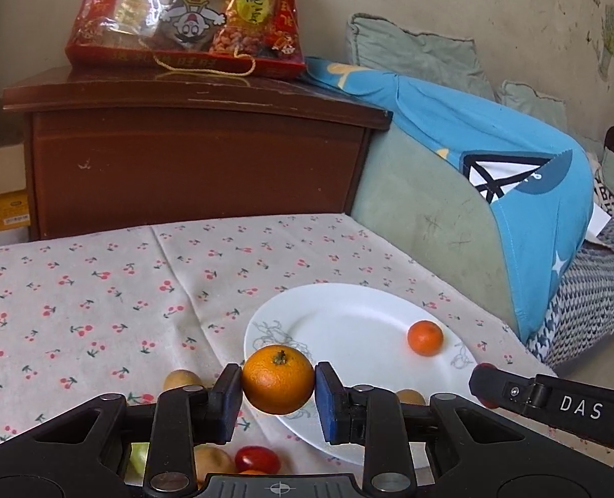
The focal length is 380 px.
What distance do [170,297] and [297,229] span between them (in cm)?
21.7

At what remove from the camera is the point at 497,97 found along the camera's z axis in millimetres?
976

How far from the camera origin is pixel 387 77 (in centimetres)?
52.8

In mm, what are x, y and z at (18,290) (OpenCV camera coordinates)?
(-261, 32, 269)

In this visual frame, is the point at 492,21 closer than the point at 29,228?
No

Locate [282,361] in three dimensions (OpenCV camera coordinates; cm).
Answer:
(-0.9, 4.3, 13.9)

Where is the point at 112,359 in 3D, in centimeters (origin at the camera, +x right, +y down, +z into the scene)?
(-14.2, 7.9, 24.2)

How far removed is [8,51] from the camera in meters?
0.51

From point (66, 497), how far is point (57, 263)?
34.0cm

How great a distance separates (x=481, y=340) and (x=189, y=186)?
0.38 metres

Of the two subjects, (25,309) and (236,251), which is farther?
(236,251)

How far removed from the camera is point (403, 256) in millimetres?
483

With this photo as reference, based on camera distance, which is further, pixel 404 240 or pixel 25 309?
pixel 404 240

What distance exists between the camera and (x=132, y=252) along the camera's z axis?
0.36 meters

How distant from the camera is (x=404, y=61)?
0.71 metres

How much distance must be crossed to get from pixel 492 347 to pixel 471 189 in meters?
0.18

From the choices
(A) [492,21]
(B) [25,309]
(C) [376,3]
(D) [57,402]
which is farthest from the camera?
(A) [492,21]

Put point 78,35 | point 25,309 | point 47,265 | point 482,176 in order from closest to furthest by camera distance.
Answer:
point 25,309 → point 47,265 → point 482,176 → point 78,35

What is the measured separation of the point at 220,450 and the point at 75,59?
601mm

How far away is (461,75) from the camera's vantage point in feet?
2.92

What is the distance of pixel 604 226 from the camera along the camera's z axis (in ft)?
2.66

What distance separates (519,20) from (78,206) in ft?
4.67

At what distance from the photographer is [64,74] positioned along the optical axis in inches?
15.43
